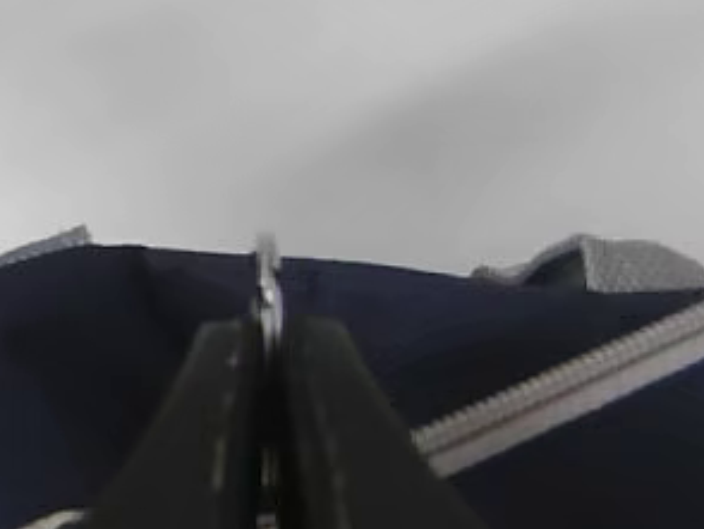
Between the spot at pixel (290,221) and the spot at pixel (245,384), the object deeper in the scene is the spot at pixel (290,221).
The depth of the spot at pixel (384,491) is 0.087 m.
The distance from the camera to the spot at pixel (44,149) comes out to 0.471 m.
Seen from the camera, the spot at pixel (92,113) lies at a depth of 0.475 m.
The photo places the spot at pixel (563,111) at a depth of 0.427 m.
